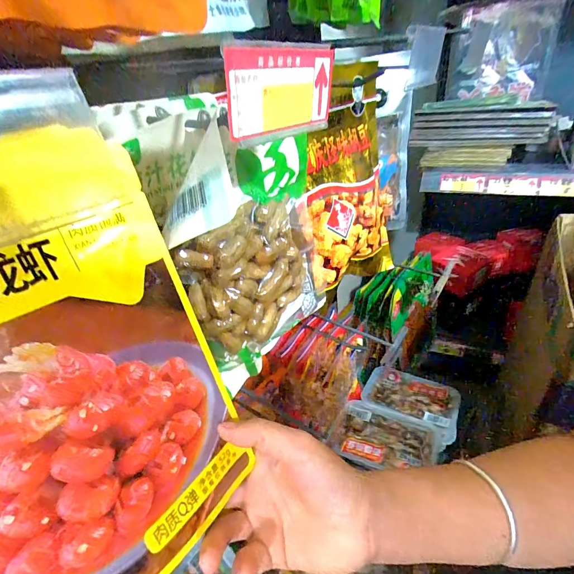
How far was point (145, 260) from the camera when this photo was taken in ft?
0.67

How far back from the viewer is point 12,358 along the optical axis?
0.520ft

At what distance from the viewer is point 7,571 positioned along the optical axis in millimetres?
159

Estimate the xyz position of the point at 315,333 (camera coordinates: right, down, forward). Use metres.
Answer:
(0.047, 0.076, 0.547)

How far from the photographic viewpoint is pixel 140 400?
0.635 feet

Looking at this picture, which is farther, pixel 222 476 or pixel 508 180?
pixel 508 180

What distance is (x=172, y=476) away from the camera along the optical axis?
205 millimetres

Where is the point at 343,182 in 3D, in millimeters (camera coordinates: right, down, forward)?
(67, -124, 400)

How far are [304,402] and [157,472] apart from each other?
39.4cm

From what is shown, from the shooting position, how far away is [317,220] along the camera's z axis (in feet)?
1.25

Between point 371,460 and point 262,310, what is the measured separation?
1.303ft

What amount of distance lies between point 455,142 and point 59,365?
830 millimetres

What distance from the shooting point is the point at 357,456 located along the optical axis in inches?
21.78

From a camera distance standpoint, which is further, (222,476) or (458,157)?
(458,157)

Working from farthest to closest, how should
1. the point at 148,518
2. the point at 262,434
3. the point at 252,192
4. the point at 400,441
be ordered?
the point at 400,441 > the point at 252,192 > the point at 262,434 > the point at 148,518

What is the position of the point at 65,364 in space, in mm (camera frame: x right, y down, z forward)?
(-112, 39, 170)

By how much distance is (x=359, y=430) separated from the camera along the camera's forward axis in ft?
1.93

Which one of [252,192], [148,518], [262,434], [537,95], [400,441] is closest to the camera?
[148,518]

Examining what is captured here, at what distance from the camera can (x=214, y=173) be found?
0.21 metres

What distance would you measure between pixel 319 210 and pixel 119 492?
1.002 feet

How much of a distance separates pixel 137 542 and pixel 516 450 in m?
0.29

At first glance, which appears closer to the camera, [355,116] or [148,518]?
[148,518]

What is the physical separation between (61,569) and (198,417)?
9.5cm
